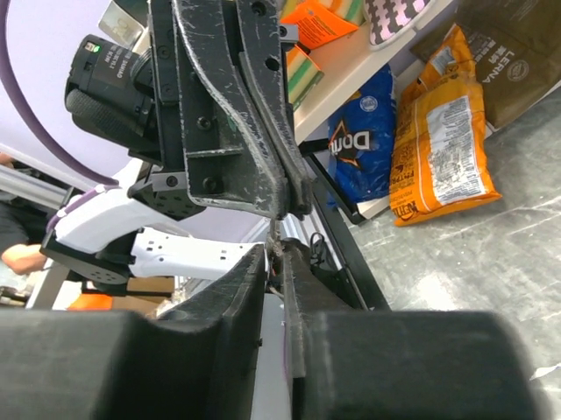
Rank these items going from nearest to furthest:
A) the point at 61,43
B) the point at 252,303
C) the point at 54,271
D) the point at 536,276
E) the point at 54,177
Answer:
the point at 252,303 < the point at 536,276 < the point at 61,43 < the point at 54,177 < the point at 54,271

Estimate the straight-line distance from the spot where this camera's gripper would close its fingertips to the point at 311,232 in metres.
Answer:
0.564

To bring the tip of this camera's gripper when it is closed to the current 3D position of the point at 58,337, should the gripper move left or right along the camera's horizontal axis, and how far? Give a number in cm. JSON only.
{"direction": "left", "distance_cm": 1.7}

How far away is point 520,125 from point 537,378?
323 mm

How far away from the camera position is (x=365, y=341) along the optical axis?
3.2 cm

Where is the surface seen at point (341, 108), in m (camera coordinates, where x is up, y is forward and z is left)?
(0.182, 0.626, -0.099)

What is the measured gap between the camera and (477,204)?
17.21 inches

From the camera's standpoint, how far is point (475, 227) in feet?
1.525

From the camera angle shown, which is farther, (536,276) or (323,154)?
(323,154)

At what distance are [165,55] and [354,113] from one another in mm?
481

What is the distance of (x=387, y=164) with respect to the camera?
56.7cm

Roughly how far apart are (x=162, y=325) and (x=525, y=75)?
0.552 meters

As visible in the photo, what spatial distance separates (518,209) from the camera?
0.433 meters

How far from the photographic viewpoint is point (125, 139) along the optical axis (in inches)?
9.98

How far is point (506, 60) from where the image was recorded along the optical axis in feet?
1.530

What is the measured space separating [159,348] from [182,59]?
0.158 m

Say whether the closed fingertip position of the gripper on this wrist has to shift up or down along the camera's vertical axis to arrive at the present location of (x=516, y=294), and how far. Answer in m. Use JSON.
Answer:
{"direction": "down", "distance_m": 0.082}

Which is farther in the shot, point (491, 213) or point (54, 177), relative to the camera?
point (54, 177)

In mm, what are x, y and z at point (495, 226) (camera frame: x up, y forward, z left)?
(-23, 446, -272)

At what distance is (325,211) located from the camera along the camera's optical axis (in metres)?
0.707

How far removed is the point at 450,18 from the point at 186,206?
59.0cm

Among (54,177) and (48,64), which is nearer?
(48,64)

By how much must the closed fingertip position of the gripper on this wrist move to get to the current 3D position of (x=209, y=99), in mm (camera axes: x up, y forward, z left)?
(73, 21, 33)

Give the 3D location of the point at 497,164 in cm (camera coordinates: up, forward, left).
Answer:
(6.2, 47.8, -29.5)

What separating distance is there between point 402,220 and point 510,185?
0.491ft

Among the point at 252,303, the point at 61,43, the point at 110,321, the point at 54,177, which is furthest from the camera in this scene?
the point at 54,177

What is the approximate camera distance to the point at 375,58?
395 mm
